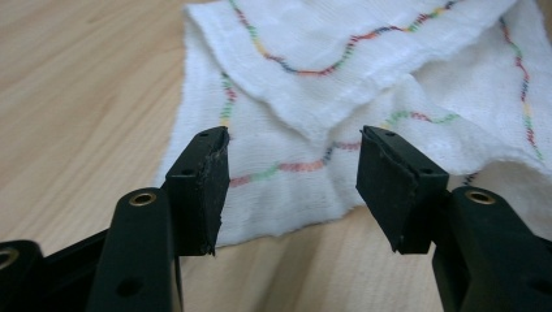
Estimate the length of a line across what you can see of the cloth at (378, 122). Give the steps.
Real span ≈ 21.4 cm
Opposite edges: (176, 122), (546, 122)
Span in pixels = 546 - 176 = 370 px
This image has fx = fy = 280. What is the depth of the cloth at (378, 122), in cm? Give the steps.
Depth = focal length * real span / span in pixels = 280 * 21.4 / 370 = 16.2 cm
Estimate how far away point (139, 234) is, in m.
0.060
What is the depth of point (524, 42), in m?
0.202
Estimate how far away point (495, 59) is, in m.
0.191
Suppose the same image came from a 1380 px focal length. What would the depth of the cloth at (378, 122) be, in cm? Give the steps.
Depth = focal length * real span / span in pixels = 1380 * 21.4 / 370 = 79.8 cm
